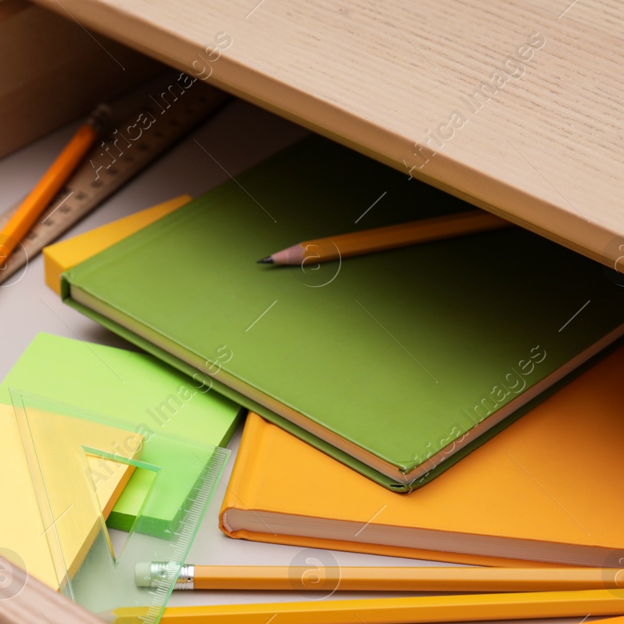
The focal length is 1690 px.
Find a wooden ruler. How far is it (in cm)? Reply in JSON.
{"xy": [64, 211], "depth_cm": 63.0}
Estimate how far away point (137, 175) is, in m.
0.658
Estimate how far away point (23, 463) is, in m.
0.520
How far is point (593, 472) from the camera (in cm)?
53.0
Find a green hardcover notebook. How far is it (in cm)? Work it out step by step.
Location: (362, 312)
Edge pixels: (67, 272), (613, 342)
Size in pixels = sqrt((613 - 67)^2 + (342 - 272)^2) = 550 px
True size ≈ 18.5 cm
Depth = focal length * true size / size in pixels = 1690 * 18.5 / 550 = 56.8 cm
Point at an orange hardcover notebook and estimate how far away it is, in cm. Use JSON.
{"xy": [543, 470], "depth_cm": 52.9}
